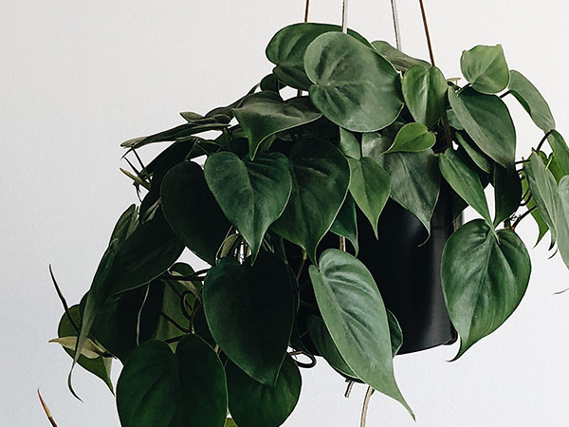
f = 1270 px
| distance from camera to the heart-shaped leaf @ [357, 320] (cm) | 75.0 |
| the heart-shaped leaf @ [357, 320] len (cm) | 11.0 |
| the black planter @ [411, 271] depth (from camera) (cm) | 85.4 |
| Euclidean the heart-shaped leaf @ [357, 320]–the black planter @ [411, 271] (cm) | 11.3 |
